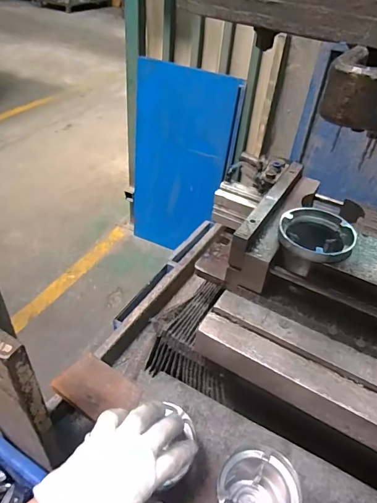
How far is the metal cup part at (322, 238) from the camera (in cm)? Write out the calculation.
Endpoints: (277, 238), (357, 238)
Actual size ≈ 10.5 cm
Apparent size = 357 - 277 = 80 px
Focal length ≈ 370 px
Distance = focal length × actual size / apparent size = 370 × 10.5 / 80 = 48.6 cm
